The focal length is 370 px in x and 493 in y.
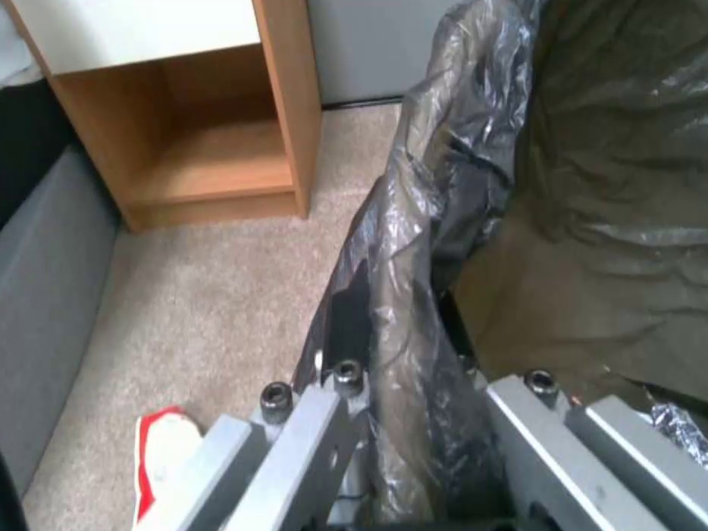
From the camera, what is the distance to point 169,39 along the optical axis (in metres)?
0.54

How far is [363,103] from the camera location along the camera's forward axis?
3.185 ft

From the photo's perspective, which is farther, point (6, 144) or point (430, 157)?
point (6, 144)

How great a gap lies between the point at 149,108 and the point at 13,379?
549mm

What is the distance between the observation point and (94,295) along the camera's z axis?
62.8 cm

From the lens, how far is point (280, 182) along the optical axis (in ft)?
2.50

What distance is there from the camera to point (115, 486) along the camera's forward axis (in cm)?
48.9

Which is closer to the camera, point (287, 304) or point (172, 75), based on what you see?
point (287, 304)

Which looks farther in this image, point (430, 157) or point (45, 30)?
point (45, 30)

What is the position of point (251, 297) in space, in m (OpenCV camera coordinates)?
(-0.187, 0.044, 0.671)

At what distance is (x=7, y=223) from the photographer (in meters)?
0.51

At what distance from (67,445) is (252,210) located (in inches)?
17.56

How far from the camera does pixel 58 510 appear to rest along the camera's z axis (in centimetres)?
47.6

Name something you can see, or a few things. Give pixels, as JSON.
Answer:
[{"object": "dark bag", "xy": [412, 298]}]

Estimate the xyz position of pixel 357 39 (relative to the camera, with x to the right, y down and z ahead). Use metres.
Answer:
(0.008, -0.397, 0.869)

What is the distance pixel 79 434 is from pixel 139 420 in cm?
9.5

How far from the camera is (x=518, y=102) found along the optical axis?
139 millimetres

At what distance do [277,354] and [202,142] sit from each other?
0.48m
